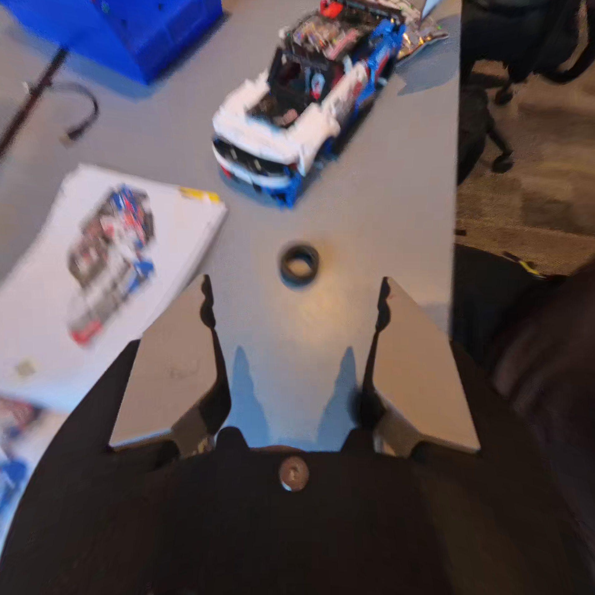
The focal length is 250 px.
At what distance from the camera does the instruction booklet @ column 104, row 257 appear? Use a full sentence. The distance from the camera to the instruction booklet @ column 104, row 257 is 28 centimeters.
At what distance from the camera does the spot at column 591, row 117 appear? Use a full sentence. The distance from the camera to the spot at column 591, row 117 is 117 centimeters.
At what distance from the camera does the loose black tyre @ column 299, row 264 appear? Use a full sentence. The distance from the camera to the loose black tyre @ column 299, row 264 is 28 centimeters.
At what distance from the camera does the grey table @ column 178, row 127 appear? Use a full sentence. The distance from the camera to the grey table @ column 178, row 127 is 34 centimeters.
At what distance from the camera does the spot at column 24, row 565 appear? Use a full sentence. The distance from the camera to the spot at column 24, row 565 is 4 centimeters.
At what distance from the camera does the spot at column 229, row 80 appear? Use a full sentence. The distance from the camera to the spot at column 229, row 80 is 36 centimeters.
